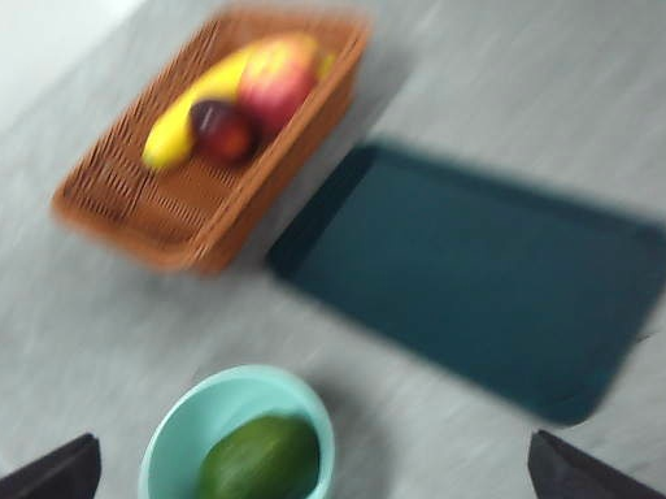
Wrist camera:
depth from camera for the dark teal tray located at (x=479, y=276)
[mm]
421 millimetres
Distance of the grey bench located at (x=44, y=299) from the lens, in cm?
55.5 centimetres
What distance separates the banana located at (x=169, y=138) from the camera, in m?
0.550 metres
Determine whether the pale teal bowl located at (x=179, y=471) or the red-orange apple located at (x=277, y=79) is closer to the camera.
the pale teal bowl
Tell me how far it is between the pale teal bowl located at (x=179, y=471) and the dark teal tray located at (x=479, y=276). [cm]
24.5 centimetres
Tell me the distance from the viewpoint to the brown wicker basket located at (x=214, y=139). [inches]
20.4 inches
